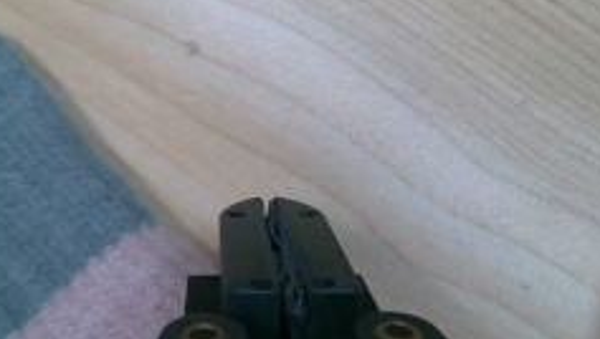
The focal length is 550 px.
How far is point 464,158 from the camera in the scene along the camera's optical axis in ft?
0.428

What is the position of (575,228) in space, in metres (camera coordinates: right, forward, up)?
(0.059, 0.128, -0.013)

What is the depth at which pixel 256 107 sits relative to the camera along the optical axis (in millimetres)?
131

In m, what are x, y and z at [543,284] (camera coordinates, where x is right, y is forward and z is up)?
(0.051, 0.124, -0.025)

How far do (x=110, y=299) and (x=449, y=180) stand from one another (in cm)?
7.8

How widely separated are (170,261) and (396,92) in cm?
6.5

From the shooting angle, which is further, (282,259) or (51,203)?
(51,203)

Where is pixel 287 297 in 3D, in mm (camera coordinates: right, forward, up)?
(-2, 79, -18)

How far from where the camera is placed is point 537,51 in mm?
138

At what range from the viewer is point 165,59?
13.3 centimetres

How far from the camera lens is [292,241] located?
3.36 inches

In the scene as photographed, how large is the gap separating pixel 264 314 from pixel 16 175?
0.237 ft

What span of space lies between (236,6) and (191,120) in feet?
0.103

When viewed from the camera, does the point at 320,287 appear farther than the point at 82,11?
No

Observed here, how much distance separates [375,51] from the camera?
5.37 inches

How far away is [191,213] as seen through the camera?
12.3 cm

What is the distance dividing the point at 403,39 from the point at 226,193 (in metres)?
0.056

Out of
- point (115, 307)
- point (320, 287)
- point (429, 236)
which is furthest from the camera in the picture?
point (429, 236)

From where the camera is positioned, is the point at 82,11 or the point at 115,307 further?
the point at 82,11

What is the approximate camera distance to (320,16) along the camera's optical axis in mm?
138

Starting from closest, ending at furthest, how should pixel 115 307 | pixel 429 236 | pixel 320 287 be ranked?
pixel 320 287
pixel 115 307
pixel 429 236

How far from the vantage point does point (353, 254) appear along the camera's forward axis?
0.123 m

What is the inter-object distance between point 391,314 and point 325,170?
0.188 feet
